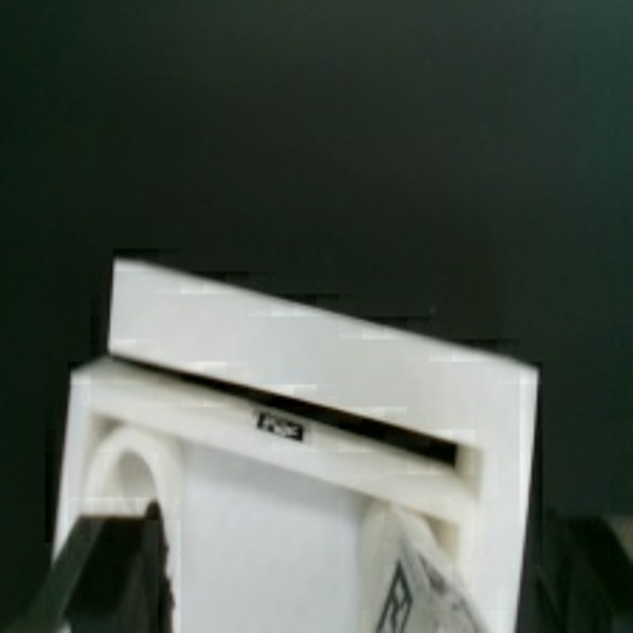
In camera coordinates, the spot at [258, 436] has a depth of 18.3 cm.
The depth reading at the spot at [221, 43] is 20.4 cm.
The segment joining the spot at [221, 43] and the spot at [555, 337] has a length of 17.4 cm.
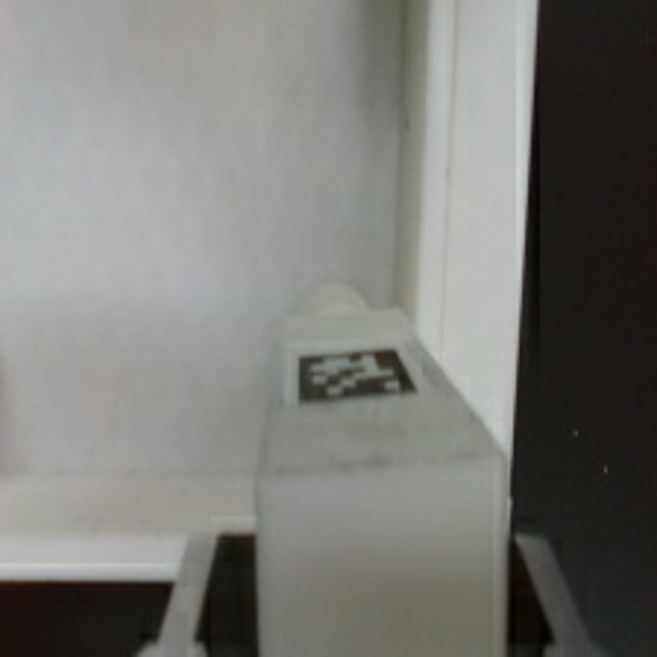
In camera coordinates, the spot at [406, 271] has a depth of 13.1 cm.
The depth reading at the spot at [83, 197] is 13.4 cm.
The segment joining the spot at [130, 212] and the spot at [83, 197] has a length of 1.3 cm.
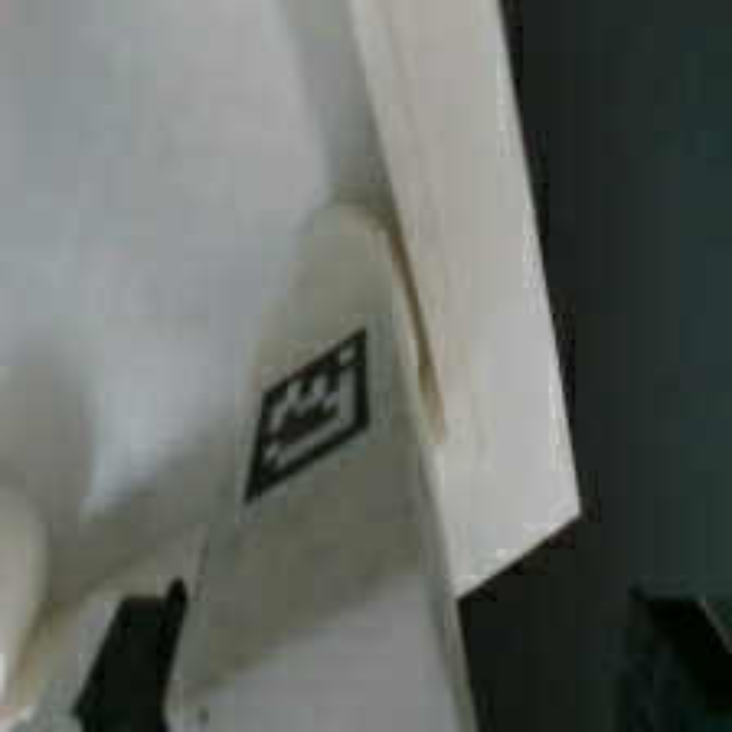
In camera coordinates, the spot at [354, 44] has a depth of 12.9 cm.
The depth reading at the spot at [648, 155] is 14.3 cm.
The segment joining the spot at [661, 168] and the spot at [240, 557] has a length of 13.1 cm.
